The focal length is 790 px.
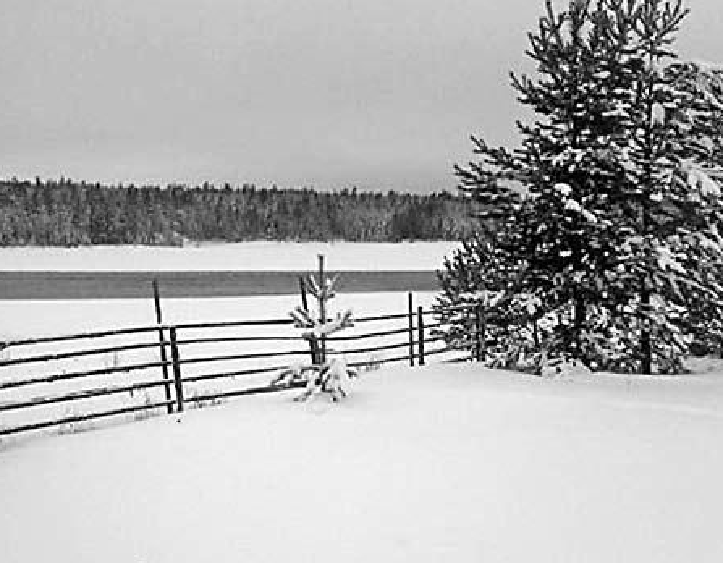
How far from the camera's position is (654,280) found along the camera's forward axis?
12430 mm

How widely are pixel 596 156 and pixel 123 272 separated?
115ft

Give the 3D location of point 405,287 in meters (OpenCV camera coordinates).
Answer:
(1.88, 0.24, 34.71)

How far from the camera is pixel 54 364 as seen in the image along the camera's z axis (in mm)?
17884

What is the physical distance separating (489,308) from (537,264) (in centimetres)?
108

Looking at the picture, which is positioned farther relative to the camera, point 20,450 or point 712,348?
point 712,348

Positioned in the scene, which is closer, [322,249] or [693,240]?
[693,240]

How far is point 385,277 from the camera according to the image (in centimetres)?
4039

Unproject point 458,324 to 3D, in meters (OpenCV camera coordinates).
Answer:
(1.84, 0.82, 15.30)

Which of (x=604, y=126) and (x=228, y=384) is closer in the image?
(x=604, y=126)

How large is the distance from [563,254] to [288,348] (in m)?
8.67

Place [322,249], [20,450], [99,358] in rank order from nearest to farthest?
[20,450] < [99,358] < [322,249]

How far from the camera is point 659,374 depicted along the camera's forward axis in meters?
13.2

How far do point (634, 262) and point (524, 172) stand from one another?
84.8 inches

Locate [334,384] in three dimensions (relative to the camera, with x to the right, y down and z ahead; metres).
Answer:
(-0.33, 1.20, 9.32)

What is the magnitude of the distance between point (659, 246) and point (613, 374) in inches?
80.2

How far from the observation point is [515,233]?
13.0 meters

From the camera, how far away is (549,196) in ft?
40.6

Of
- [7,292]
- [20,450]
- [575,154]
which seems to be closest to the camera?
[20,450]

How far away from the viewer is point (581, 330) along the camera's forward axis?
1278cm

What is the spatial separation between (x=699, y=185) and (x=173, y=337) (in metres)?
8.12

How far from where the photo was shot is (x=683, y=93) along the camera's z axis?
1321 centimetres

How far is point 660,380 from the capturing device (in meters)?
11.7
